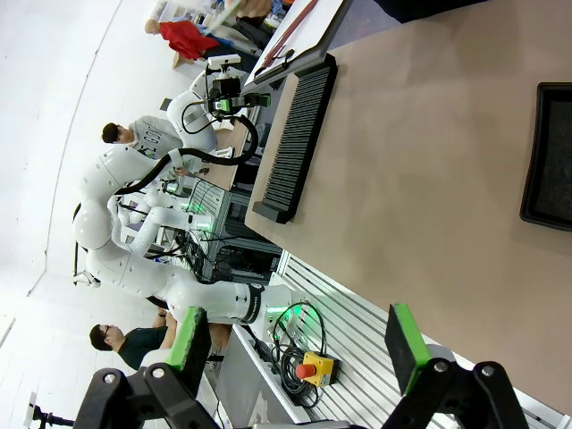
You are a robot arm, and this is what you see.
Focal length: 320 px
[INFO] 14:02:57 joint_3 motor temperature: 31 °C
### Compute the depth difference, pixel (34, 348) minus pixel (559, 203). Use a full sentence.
Relative to pixel (559, 203), pixel (34, 348) is further back by 230.2 cm.

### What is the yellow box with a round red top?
An emergency stop button.

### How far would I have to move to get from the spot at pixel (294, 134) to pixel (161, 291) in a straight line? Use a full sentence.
The direct distance between the spot at pixel (294, 134) and pixel (161, 291) works out to 58.4 cm.

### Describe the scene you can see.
A white robot arm is mounted beside a brown tabletop, with a black ridged object and a black tray on the table. Your gripper's black and green fingers show at the edge of the view. People and more equipment are in the background of a white-walled room, and the whole picture appears turned on its side.

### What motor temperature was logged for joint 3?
The logged motor temperature for joint 3 was 31 °C.

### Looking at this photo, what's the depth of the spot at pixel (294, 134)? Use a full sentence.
The spot at pixel (294, 134) is at a depth of 89.3 cm.

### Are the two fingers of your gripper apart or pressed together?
They are apart, with a wide gap between them.

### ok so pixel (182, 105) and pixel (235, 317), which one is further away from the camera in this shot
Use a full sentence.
In this photo, of pixel (182, 105) and pixel (235, 317), the more distant one is pixel (235, 317).

